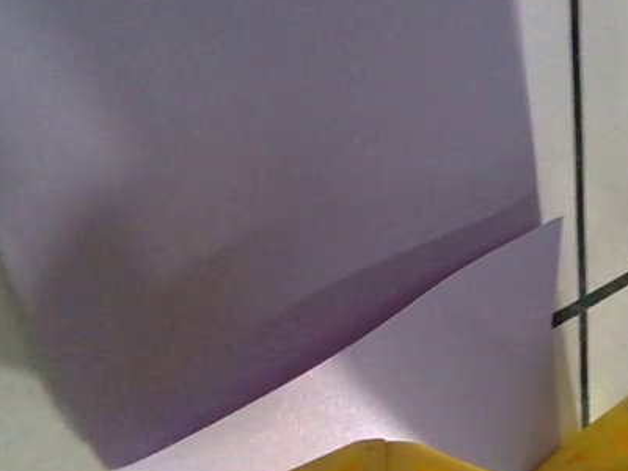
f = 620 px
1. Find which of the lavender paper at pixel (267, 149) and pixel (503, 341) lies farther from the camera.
pixel (503, 341)
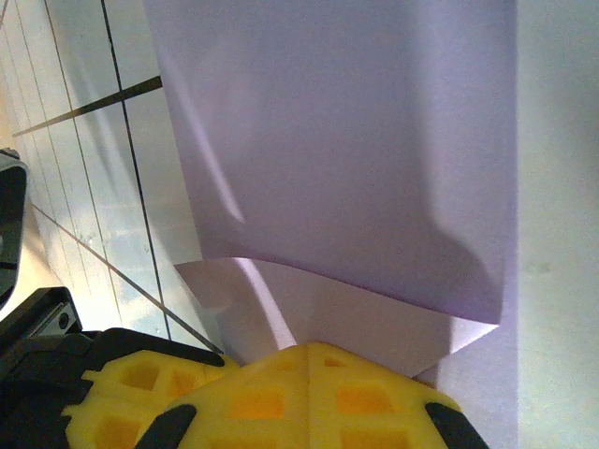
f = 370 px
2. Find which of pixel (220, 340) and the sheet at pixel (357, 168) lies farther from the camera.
pixel (220, 340)
